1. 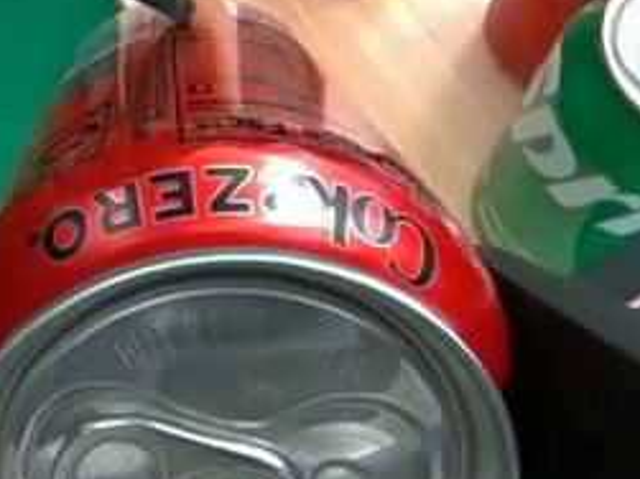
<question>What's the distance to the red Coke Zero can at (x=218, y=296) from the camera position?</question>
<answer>7.3 cm</answer>
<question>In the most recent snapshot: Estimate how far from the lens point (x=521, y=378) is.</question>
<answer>9.9 cm</answer>
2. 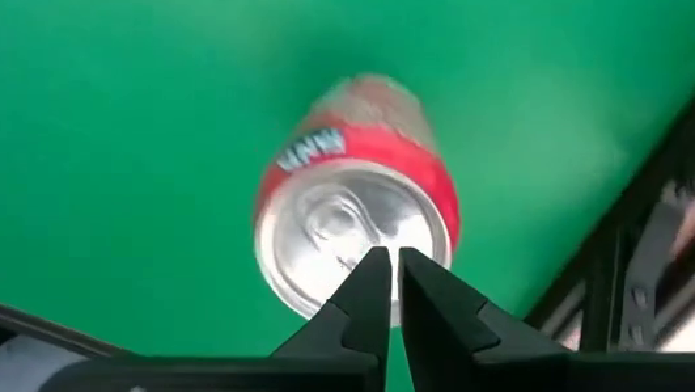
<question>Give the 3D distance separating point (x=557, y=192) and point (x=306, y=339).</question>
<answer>21.4 cm</answer>
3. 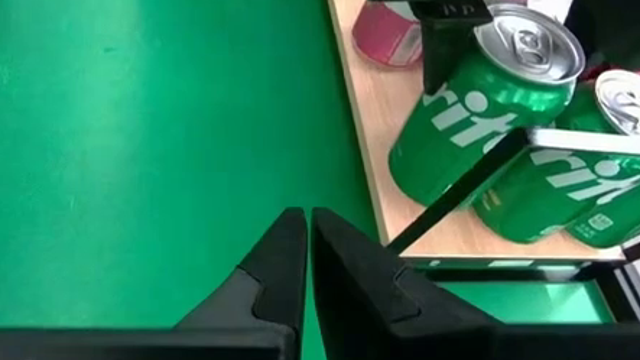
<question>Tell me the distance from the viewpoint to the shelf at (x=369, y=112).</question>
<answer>38.0 cm</answer>
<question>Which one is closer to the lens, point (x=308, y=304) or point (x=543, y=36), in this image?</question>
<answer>point (x=543, y=36)</answer>
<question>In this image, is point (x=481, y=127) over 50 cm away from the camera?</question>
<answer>no</answer>
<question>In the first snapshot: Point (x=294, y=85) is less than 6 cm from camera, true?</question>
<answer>no</answer>
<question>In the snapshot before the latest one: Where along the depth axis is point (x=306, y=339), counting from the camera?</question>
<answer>6.2 cm</answer>
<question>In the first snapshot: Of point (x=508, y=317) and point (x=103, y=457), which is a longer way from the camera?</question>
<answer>point (x=508, y=317)</answer>
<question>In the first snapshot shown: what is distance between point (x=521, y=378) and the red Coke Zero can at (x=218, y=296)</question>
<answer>4.1 cm</answer>
